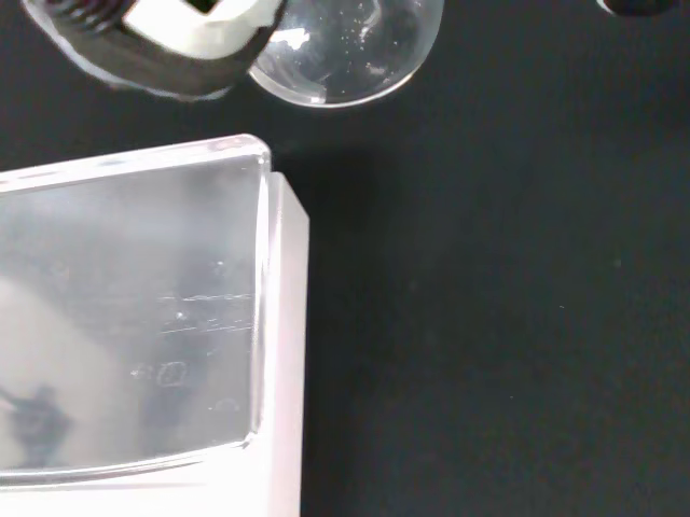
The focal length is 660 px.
- point (41, 203) depth from viewpoint: 35.0 cm
- nearer item, point (414, 303) vs point (212, 135): Point (414, 303)
- point (51, 193) distance from lens: 35.1 cm
- camera-to-point (137, 320) distance: 30.5 cm
- point (492, 276) depth: 35.6 cm
- camera-to-point (442, 279) distance: 36.0 cm
